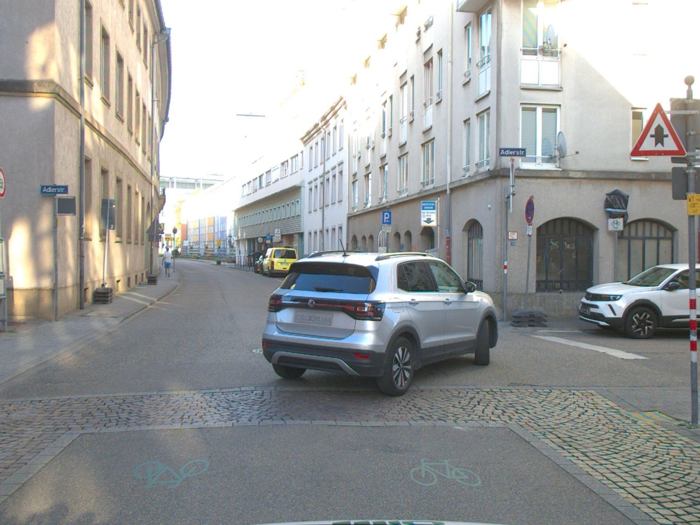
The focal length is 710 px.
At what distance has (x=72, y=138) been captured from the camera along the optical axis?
18064 millimetres

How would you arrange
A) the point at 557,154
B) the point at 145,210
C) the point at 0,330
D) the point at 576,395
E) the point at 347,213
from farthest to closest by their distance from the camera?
the point at 347,213
the point at 145,210
the point at 557,154
the point at 0,330
the point at 576,395

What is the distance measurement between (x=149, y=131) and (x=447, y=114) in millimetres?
20517

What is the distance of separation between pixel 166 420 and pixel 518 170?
13.1 meters

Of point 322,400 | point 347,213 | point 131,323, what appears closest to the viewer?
point 322,400

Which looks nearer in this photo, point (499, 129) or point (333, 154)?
point (499, 129)

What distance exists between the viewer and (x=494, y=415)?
23.9ft

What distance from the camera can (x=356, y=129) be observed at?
37.3 meters

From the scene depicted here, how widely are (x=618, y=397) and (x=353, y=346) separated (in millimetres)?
3291

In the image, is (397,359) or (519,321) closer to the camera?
(397,359)

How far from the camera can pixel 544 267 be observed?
22375 millimetres

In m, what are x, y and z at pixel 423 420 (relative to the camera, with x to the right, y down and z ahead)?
(0.73, 1.50, 7.01)

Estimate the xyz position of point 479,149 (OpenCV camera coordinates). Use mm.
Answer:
(3579, -2971, 19549)

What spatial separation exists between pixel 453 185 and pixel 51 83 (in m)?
11.3

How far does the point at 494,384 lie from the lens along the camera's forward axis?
341 inches

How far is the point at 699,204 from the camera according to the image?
18.6 metres

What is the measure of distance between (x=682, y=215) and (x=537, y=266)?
4.21 meters

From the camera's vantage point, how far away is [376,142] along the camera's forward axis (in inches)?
1273

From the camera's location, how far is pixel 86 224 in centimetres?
2051

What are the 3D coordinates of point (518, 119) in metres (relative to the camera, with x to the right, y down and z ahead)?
(4.29, -3.48, 17.96)

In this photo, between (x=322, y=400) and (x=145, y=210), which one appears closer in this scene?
(x=322, y=400)

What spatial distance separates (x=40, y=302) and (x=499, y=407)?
12405 mm

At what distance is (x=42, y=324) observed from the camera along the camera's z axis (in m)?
15.9
